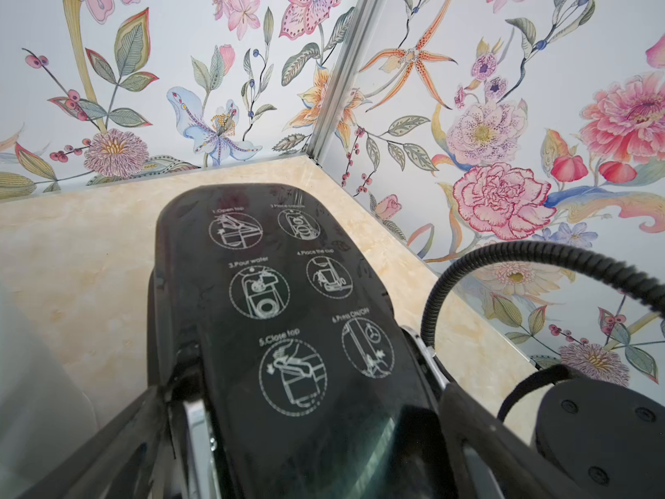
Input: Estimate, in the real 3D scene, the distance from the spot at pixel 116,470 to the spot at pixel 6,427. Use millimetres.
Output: About 91 mm
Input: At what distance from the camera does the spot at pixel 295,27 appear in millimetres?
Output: About 501 mm
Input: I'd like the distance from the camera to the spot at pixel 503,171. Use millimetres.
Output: About 538 mm
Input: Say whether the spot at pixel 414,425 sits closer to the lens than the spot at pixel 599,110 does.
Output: Yes
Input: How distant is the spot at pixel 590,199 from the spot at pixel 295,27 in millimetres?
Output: About 563 mm
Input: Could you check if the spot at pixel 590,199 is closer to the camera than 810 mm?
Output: Yes
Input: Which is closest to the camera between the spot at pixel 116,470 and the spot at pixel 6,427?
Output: The spot at pixel 116,470
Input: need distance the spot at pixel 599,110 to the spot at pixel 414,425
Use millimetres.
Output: About 560 mm
